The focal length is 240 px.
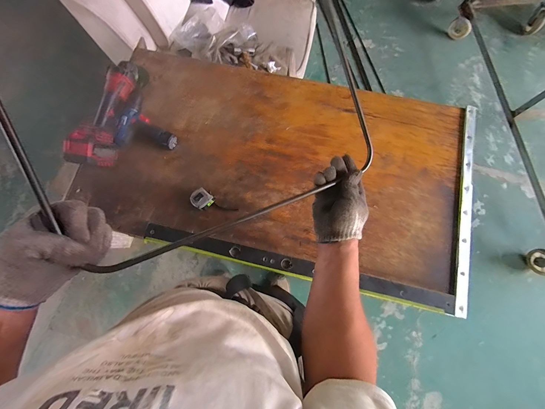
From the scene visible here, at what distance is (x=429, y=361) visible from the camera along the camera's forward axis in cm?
137.4

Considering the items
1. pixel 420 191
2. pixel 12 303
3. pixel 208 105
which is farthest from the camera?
pixel 208 105

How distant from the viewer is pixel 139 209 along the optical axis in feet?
2.34

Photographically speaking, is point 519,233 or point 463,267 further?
point 519,233

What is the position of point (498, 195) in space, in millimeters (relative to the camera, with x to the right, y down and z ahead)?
(1569, -66, 1657)

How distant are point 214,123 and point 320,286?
617mm

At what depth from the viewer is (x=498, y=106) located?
5.436 ft

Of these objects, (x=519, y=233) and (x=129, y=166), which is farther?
(x=519, y=233)

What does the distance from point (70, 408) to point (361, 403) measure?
288 millimetres

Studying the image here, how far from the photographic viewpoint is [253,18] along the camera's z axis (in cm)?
144.0

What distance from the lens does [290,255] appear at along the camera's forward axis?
2.231 feet

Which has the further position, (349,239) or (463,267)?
(463,267)

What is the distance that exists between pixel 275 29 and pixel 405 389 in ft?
6.99

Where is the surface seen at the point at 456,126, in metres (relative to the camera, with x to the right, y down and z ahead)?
(0.585, -0.248, 0.756)

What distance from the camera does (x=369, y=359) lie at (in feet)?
1.11

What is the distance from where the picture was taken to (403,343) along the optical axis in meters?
1.29

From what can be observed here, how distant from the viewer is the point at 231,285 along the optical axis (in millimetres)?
429

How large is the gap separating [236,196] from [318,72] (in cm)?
142.1

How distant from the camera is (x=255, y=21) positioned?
1455mm

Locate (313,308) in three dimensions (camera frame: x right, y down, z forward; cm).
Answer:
(6.8, 17.5, 39.9)

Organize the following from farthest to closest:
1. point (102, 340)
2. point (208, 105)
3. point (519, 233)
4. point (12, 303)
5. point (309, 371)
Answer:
point (519, 233), point (208, 105), point (309, 371), point (12, 303), point (102, 340)

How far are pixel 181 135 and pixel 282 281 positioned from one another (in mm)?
934

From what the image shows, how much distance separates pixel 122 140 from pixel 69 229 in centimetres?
53.6
